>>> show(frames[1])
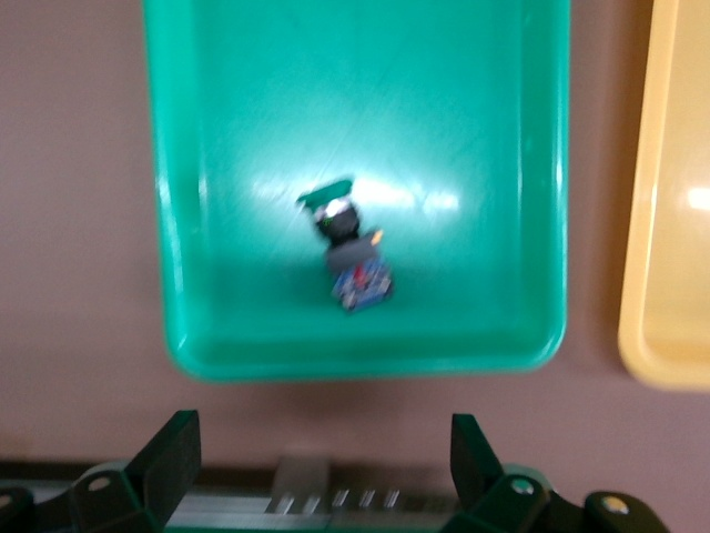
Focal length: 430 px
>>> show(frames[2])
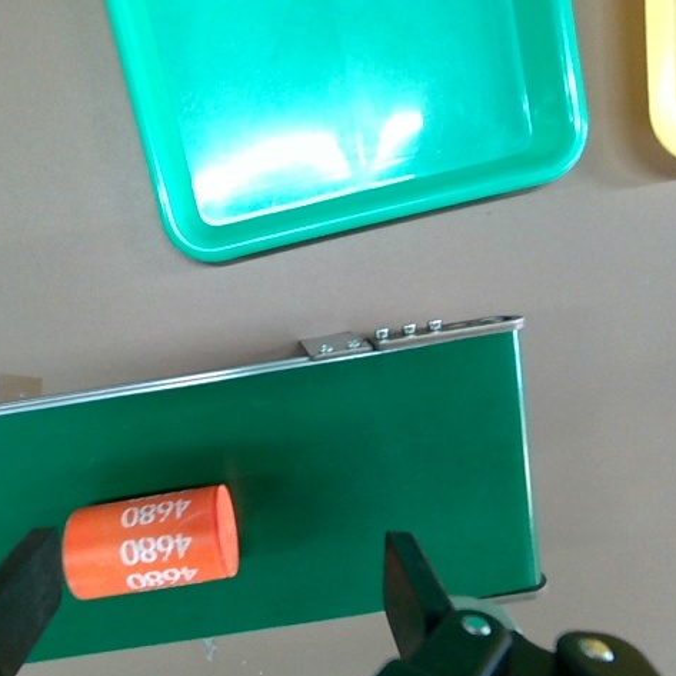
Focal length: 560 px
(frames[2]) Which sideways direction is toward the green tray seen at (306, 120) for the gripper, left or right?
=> right
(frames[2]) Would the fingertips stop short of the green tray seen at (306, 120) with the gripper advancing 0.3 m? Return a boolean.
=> false
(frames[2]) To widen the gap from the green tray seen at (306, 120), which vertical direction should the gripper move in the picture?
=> down
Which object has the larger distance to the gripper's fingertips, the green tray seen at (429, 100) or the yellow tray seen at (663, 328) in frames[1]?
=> yellow tray
